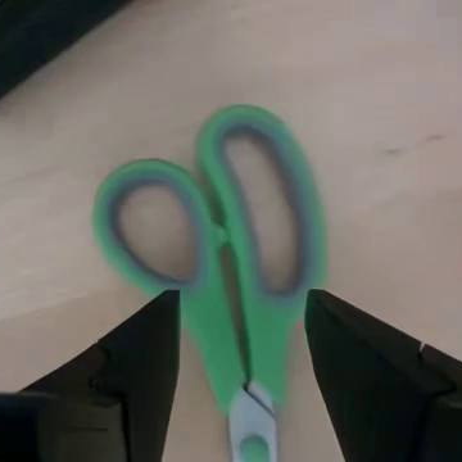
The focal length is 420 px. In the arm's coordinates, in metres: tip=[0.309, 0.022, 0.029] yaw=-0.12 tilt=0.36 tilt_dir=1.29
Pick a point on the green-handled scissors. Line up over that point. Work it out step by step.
Green-handled scissors: at (221, 231)
Where the gripper would land: (219, 293)
Gap right in the image ~ 0.001 m
Gap up in the image ~ 0.020 m
Image right, in the arm's axes = (cos(yaw), sin(yaw)) = (cos(-0.12), sin(-0.12)) = (0.993, -0.120)
Image up, in the arm's axes = (-sin(yaw), cos(yaw)) = (0.120, 0.993)
Move = gap right * image right + gap up * image up = 0.001 * (0.993, -0.120) + 0.020 * (0.120, 0.993) = (0.003, 0.020) m
Goal = tip + move = (0.309, 0.022) + (0.003, 0.020) = (0.312, 0.042) m
Distance to move = sqrt(0.003**2 + 0.020**2) = 0.02022 m
Already lined up (within 0.02 m)? 0.02022 >= 0.02, so no
